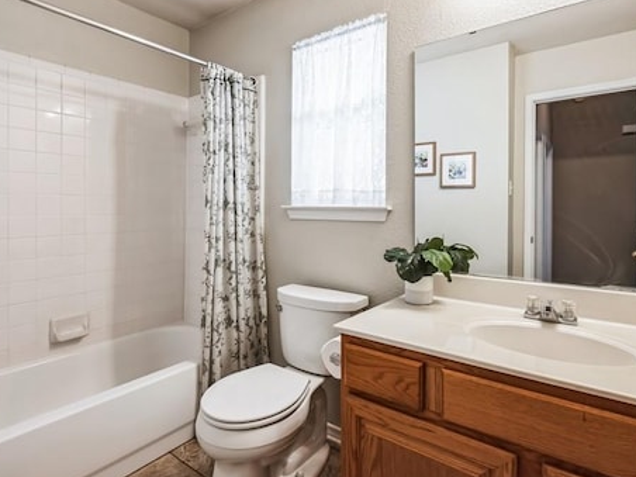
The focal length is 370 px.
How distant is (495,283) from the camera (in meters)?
1.42

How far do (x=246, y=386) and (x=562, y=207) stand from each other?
55.5 inches

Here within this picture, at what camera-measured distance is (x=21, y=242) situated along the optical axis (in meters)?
1.99

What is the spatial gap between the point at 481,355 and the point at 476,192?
71 centimetres

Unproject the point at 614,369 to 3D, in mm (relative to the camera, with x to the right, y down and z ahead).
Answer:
(733, 320, 888)

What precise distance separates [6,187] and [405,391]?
6.89 feet

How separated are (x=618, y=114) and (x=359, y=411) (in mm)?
1306

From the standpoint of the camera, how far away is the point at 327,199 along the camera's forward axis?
6.24 feet

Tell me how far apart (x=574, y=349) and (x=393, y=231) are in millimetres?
804

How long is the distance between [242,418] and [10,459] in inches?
32.7

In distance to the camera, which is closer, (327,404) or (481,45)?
(481,45)

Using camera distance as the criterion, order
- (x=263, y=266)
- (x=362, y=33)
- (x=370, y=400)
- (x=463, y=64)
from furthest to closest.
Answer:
(x=263, y=266) > (x=362, y=33) > (x=463, y=64) > (x=370, y=400)

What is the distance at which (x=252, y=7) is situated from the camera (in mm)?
2177

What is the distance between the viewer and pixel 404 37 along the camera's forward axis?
1582 mm

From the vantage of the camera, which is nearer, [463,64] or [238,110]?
[463,64]

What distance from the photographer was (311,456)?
1800 mm

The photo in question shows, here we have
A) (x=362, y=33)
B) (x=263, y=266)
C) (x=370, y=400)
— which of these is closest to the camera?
(x=370, y=400)

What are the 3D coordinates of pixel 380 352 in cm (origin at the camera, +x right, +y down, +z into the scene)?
(20, 35, 117)

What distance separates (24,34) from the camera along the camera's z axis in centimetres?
194

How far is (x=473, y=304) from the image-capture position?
1.46 m

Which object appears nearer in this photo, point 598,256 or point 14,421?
point 598,256

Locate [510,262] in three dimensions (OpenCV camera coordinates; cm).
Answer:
(75, 9, 140)

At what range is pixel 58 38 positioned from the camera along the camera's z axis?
2045 mm
